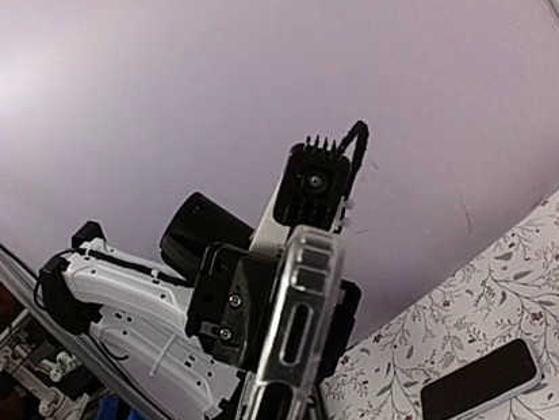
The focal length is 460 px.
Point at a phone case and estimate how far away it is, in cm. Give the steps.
Position in the image: (311, 267)
Opposite edges: (252, 381), (308, 397)
Apparent span = √((308 - 252)² + (397 - 381)²) = 58 px
Physical span ≈ 1.1 cm
Depth = focal length × physical span / apparent span = 460 × 1.1 / 58 = 8.7 cm
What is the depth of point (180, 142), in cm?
67.3
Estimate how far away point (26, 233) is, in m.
0.705
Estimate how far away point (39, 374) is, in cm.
124.9
